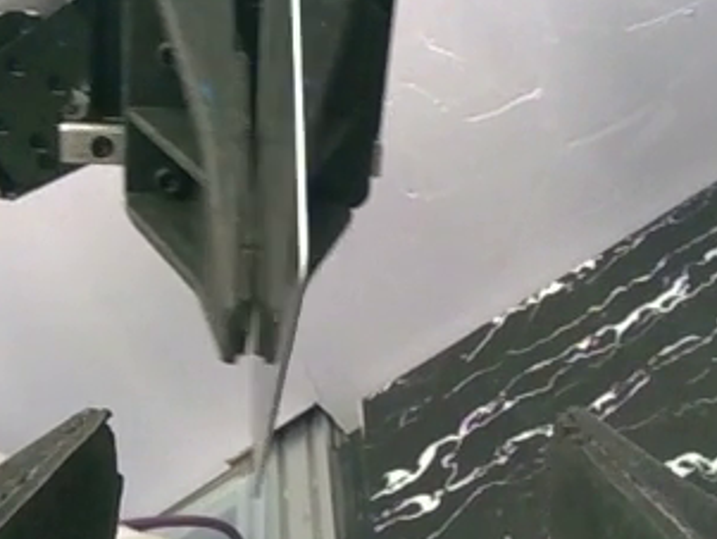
[request] Can you tell how far the spot at pixel (682, 125) is from the camera? (Unit: centimetres) A rough figure will do. Digits only.
[reply] 78
[request] Camera-to-spot at pixel (296, 125) range? (Unit: centimetres) A rough figure will do. Digits only.
[reply] 20
[request] How much distance separates the camera from the spot at pixel (637, 177)? (Unit: centimetres) A rough figure will do. Digits only.
[reply] 80
[request] Check whether the distance from the camera to the spot at pixel (201, 327) is below 100 centimetres. (yes/no)
[reply] yes
[request] What's nearer the camera in this picture, the spot at pixel (282, 473) or the spot at pixel (125, 160)?
[reply] spot at pixel (125, 160)
[request] How much distance lies between the spot at pixel (637, 177) and the spot at pixel (170, 311), point to point? (Unit: centimetres) A rough figure will do. Digits only.
[reply] 38
